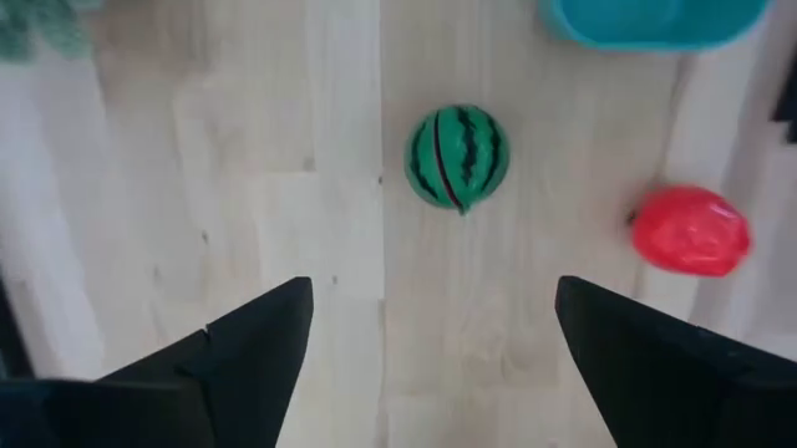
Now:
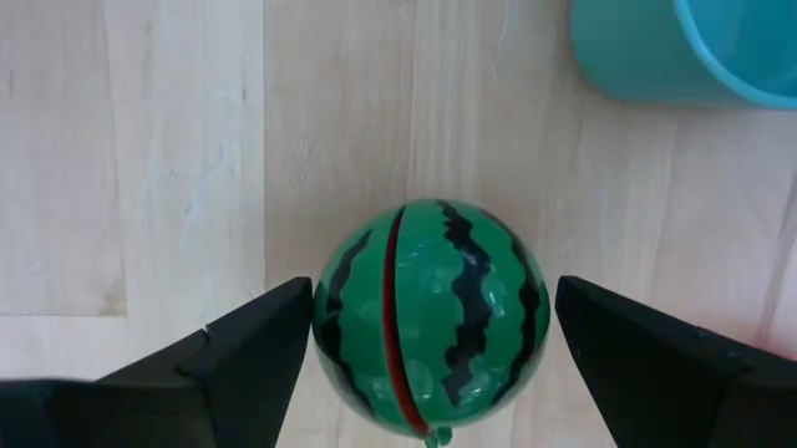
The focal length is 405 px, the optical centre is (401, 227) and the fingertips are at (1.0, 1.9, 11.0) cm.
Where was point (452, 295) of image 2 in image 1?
[461, 143]
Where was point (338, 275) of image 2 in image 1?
[415, 141]
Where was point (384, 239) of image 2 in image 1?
[432, 124]
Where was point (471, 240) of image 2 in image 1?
[469, 121]
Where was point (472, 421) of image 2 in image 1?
[481, 199]
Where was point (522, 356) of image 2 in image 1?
[494, 165]
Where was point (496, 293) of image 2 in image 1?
[480, 140]
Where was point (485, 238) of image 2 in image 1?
[475, 119]
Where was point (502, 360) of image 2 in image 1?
[484, 166]
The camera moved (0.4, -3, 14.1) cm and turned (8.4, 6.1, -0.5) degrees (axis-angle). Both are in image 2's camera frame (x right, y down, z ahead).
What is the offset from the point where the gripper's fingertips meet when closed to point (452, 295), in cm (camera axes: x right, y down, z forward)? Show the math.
Match in image 1: (461, 143)
Lens distortion: small
Corrected for the turn = (461, 143) rotated by (-8.4, -6.1, 0.5) degrees = (417, 204)
Disparity in y = 204 - 295 = -91 px
Pixels from centre = 204 - 227 = -23 px
Depth = (focal length × move down - pixels from centre × move ahead) / disparity = (405 × (-3) - (-23) × 14.1) / (-91) = (-1215 - (-324.3)) / (-91) = -890.7 / (-91) = 9.8 cm
Right of the camera = (x - centre x) × depth / focal length = (452 - 401) × 9.8 / 405 = 1.2 cm
Down from the camera = (y - centre y) × depth / focal length = (295 - 227) × 9.8 / 405 = 1.6 cm
Offset = (right, down, depth) - fingertips = (1.2, 1.6, 9.8) - (1.0, 1.9, 11.0) = (0.2, -0.3, -1.2) cm
Between the fingers? yes
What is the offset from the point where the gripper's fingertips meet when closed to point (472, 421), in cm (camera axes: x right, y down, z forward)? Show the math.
Match in image 1: (481, 199)
Lens distortion: small
Corrected for the turn = (481, 199) rotated by (-8.4, -6.1, 0.5) degrees = (437, 259)
Disparity in y = 259 - 421 = -162 px
Pixels from centre = 259 - 227 = 32 px
Depth = (focal length × move down - pixels from centre × move ahead) / disparity = (405 × (-3) - 32 × 14.1) / (-162) = (-1215 - 451.2) / (-162) = -1666.2 / (-162) = 10.3 cm
Right of the camera = (x - centre x) × depth / focal length = (472 - 401) × 10.3 / 405 = 1.8 cm
Down from the camera = (y - centre y) × depth / focal length = (421 - 227) × 10.3 / 405 = 4.9 cm
Offset = (right, down, depth) - fingertips = (1.8, 4.9, 10.3) - (1.0, 1.9, 11.0) = (0.8, 3.0, -0.7) cm
Between the fingers? no
